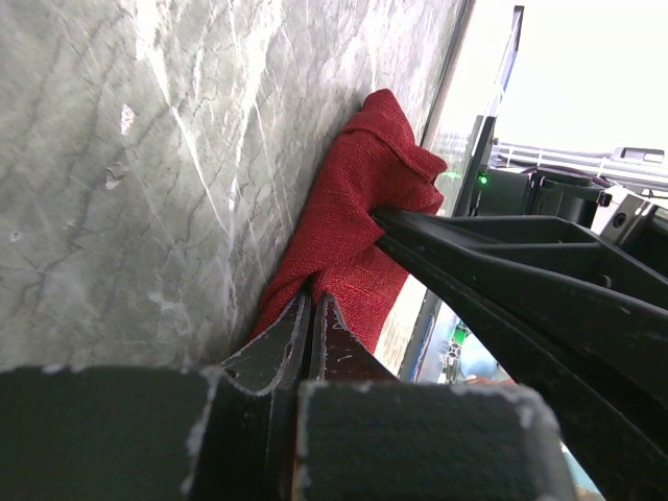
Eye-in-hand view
Which of the surface at (x=76, y=40) and the surface at (x=564, y=55) is the camera farther from? Reply in plain English.
Answer:
The surface at (x=564, y=55) lies farther out.
Tell me the distance from the camera to the surface at (x=511, y=95). Reply in plain English.
Answer:
728 mm or so.
Please determine how far apart the surface at (x=564, y=55) and the surface at (x=368, y=46) are. Reply in plain English.
Answer:
Straight line: 617 mm.
What's the additional depth of the surface at (x=570, y=101) compared with the surface at (x=368, y=46)? Reply in plain English.
Answer:
By about 530 mm.
